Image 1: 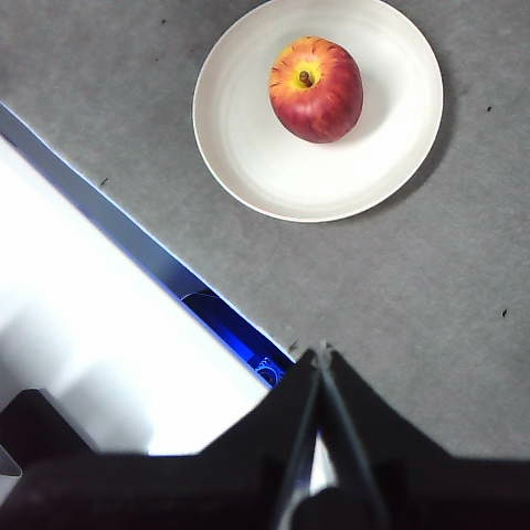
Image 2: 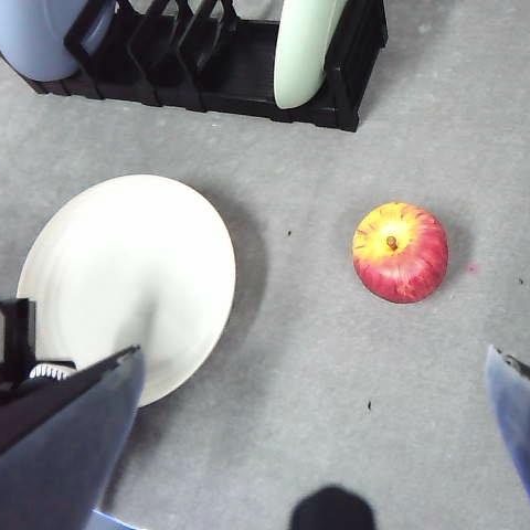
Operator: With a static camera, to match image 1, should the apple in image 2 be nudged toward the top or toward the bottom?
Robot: toward the top
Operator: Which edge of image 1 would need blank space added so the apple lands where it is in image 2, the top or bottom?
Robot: top
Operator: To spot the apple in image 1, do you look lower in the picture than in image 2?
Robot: no
